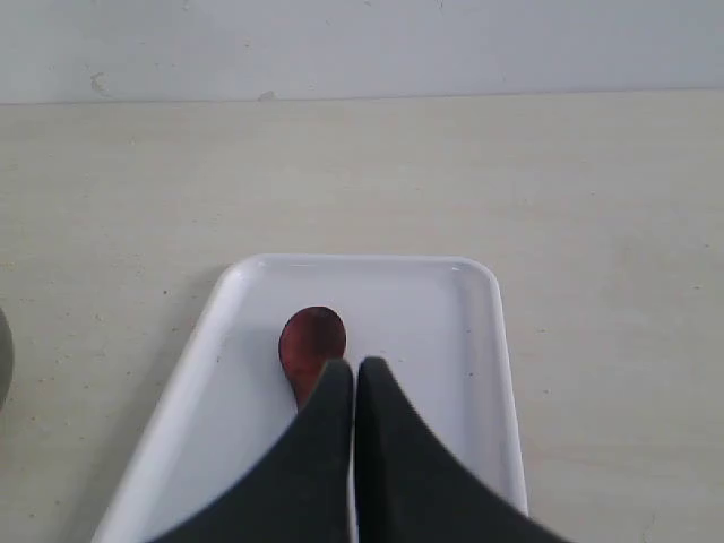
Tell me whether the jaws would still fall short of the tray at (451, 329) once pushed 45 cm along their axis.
No.
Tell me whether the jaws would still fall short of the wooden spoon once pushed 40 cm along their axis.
No.
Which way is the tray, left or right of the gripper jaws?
Looks like right.
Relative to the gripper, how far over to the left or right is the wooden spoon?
2.7 cm left, more or less.
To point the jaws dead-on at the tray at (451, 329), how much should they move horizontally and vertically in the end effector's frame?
Move the gripper 6.3 cm right and 10.4 cm down.
